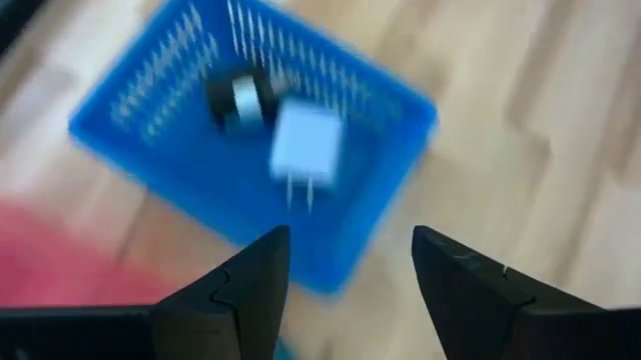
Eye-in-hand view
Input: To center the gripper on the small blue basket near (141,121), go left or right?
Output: Left, judging by the image.
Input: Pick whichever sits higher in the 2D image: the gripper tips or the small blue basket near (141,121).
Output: In the 2D image, the small blue basket near (141,121) appears higher than the gripper tips.
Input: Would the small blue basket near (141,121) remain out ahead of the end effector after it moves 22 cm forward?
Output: no
